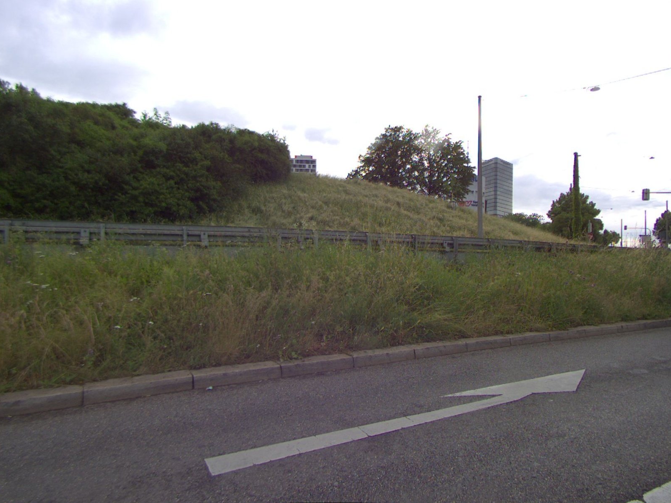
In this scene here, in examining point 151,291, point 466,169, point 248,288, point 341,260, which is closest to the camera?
point 151,291

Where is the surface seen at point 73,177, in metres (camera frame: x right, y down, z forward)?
(-12.19, -3.31, 19.24)

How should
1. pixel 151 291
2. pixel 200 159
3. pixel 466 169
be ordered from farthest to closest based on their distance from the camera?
1. pixel 466 169
2. pixel 200 159
3. pixel 151 291

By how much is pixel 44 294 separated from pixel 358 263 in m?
4.80

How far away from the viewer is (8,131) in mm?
18208

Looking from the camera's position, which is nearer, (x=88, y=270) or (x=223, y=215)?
(x=88, y=270)

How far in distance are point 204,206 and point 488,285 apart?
19798 mm

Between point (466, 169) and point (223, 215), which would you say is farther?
point (466, 169)

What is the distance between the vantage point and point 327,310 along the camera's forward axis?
6044 mm

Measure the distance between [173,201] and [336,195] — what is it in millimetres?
13945

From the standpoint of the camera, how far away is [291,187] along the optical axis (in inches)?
1240

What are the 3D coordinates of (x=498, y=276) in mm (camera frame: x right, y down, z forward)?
(3305, 492, 8378)

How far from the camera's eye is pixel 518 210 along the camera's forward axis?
7791cm

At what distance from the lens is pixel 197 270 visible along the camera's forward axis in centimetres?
670

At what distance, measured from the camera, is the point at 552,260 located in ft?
32.9

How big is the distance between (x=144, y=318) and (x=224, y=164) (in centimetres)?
2240

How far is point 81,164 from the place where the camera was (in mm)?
19822

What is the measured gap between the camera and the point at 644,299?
9.36 meters

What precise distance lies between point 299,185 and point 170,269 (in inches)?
1107

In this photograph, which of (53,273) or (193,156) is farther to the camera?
(193,156)

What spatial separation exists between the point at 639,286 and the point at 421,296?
254 inches

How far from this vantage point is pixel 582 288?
8853 millimetres

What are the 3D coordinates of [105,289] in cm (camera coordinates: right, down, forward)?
(-317, 50, 569)
